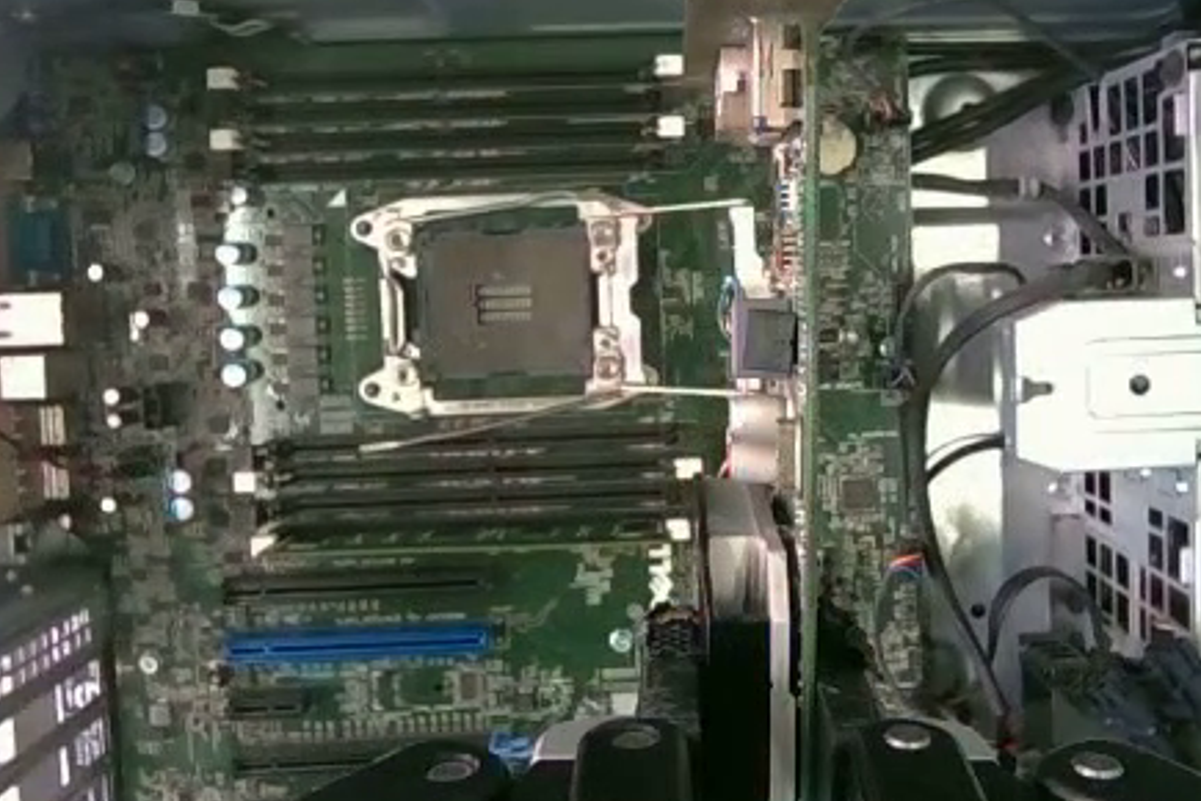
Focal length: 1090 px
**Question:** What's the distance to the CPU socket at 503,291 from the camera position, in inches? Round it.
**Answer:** 15in

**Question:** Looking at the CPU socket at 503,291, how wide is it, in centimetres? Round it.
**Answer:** 9cm

